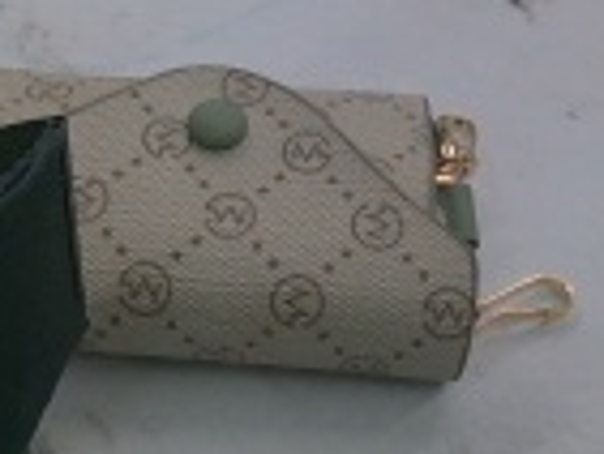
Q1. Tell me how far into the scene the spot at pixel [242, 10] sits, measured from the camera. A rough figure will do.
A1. Roughly 24 cm.

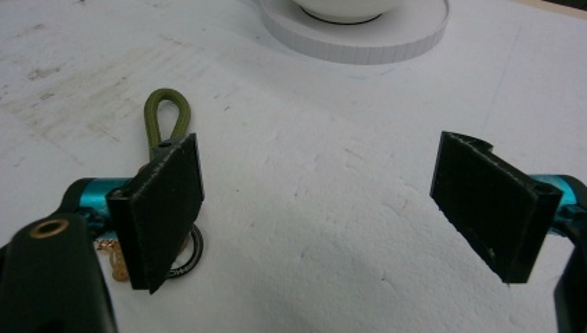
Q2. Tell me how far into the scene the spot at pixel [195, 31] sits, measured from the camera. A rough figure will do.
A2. Roughly 26 cm.

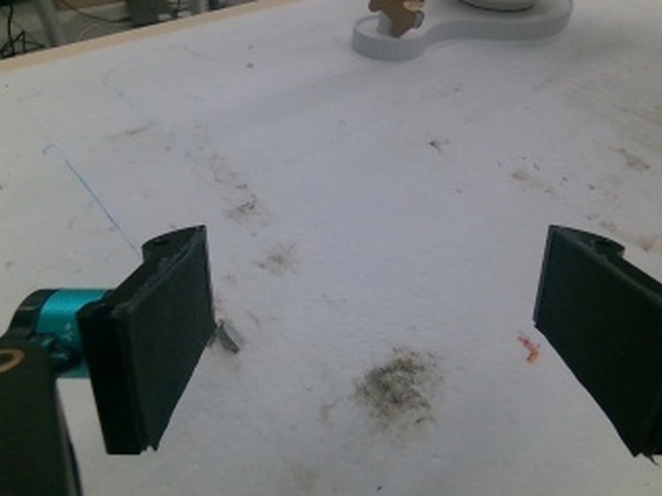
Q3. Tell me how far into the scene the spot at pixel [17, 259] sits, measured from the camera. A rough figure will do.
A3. Roughly 19 cm.

